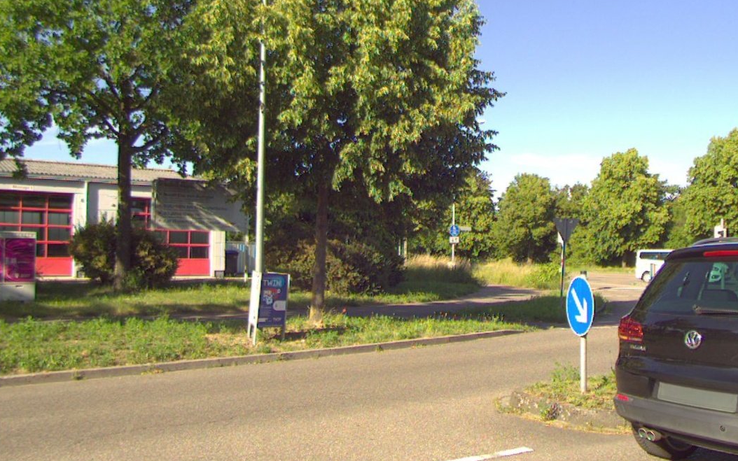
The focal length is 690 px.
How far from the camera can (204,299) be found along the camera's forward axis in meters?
18.1

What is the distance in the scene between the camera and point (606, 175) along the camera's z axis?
69.0 m

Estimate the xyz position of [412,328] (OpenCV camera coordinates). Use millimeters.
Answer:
(852, 1852, 13491)

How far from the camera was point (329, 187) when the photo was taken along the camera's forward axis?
15577 mm

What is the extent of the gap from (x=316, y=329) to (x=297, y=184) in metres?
2.80

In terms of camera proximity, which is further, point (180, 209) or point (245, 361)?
point (180, 209)

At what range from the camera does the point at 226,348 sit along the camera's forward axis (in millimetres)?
10699

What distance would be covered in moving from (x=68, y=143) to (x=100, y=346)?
7995mm

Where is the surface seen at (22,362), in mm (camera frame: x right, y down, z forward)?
(-4580, 1687, 9220)

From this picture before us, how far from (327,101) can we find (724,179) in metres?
55.9

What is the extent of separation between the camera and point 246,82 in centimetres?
1428

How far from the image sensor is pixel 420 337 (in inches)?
516

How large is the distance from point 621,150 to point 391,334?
208 feet

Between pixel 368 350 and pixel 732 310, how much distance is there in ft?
25.5

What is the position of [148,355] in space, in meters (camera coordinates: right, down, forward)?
(-3.19, 1.76, 10.08)

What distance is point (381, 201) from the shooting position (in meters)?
14.3

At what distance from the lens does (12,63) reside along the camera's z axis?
55.0 ft

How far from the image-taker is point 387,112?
1213cm

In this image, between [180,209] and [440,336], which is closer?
[440,336]

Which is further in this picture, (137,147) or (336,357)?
(137,147)

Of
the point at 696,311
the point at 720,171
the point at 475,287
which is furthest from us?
the point at 720,171

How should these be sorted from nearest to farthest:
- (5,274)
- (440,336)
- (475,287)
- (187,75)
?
(187,75)
(440,336)
(5,274)
(475,287)

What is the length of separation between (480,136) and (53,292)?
1125cm
